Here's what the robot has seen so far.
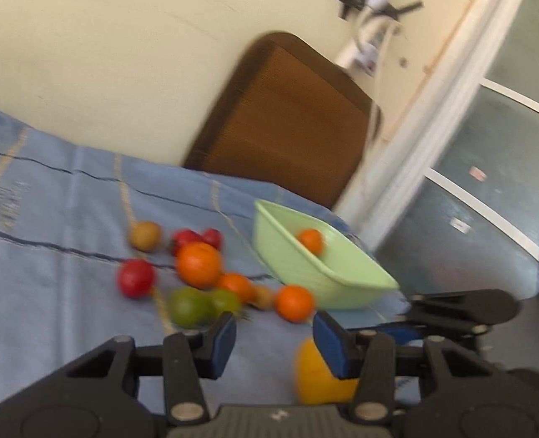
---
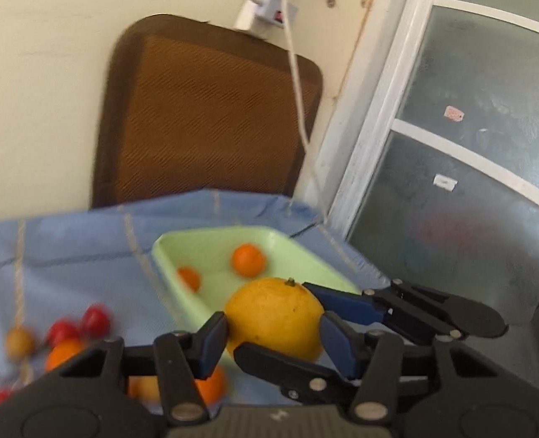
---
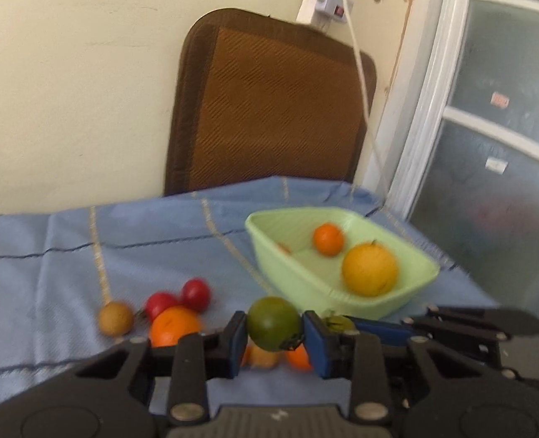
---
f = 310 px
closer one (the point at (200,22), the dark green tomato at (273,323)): dark green tomato at (273,323)
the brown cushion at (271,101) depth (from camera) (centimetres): 45.2
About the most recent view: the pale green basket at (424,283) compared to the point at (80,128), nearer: pale green basket at (424,283)
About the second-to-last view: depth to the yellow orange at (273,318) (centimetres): 14.6
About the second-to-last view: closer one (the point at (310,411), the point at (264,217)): point at (310,411)
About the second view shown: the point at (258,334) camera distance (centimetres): 14.5
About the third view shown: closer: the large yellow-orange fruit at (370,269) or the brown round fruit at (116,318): brown round fruit
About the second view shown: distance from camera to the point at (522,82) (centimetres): 33.8
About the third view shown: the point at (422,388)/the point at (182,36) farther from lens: point at (182,36)
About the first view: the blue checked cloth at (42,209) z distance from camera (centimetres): 21.7
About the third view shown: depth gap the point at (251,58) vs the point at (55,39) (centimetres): 12.7
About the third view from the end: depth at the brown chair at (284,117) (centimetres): 52.3
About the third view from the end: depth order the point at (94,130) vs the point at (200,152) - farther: point at (200,152)
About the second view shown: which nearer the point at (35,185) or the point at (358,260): point at (35,185)
